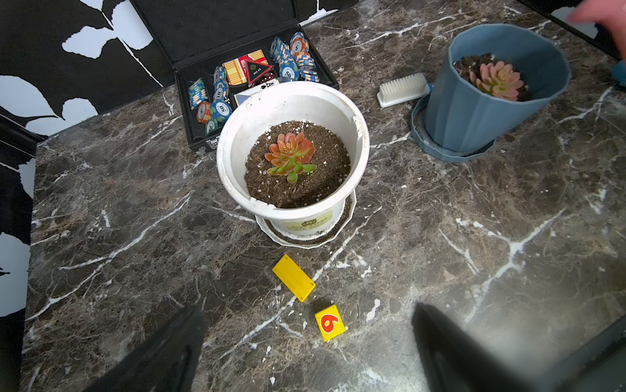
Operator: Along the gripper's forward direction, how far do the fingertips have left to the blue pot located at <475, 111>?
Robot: 8.9 inches
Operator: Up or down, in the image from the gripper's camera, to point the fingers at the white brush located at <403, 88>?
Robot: Up
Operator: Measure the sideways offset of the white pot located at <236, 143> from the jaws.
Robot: 3.3 inches left
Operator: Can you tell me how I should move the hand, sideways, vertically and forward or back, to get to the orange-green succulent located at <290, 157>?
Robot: 0.8 inches left, then 0.1 inches up, then 7.3 inches forward
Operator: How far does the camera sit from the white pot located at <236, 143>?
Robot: 10.2 inches
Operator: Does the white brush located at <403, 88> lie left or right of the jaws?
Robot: Right
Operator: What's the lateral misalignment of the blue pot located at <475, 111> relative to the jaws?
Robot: 8.3 inches right
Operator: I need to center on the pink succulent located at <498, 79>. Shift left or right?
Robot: Right
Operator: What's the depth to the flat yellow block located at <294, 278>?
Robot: 11.9 inches
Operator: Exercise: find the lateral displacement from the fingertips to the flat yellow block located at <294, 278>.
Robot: 0.7 inches left
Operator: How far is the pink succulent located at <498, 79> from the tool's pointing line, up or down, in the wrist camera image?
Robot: 3.1 inches up
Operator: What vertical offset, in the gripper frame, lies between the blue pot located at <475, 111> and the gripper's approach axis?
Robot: 1.8 inches up
